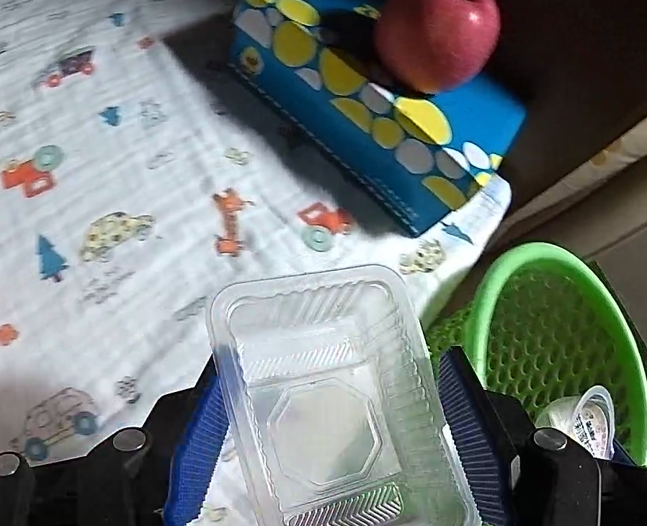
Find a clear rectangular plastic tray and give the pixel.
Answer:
(341, 424)

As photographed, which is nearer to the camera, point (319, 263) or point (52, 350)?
point (52, 350)

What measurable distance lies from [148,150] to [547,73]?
0.340m

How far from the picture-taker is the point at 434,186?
29.2cm

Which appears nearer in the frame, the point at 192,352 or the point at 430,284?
the point at 192,352

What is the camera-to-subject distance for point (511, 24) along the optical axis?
0.330m

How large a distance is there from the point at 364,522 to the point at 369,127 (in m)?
0.245

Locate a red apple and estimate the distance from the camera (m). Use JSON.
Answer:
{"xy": [438, 32], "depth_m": 0.239}

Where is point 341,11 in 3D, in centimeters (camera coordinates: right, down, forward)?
(1.3, -19.2, 30.1)

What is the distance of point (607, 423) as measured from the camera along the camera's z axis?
0.223m

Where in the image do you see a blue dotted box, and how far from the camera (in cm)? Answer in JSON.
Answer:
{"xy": [373, 107], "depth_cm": 28.1}

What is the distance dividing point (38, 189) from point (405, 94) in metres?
0.249

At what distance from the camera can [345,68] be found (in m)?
0.274

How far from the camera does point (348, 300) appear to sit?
0.143 m

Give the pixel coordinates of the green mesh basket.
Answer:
(560,287)

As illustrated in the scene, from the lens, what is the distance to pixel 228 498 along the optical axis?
20.9 centimetres

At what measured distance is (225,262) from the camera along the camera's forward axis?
272 mm

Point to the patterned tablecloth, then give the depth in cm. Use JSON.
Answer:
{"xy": [85, 158], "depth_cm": 25.7}

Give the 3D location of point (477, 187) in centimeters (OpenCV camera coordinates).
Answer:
(10.1, -4.9, 27.7)

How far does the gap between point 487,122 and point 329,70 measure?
128mm

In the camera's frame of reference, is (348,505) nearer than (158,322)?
Yes

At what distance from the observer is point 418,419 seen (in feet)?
0.398
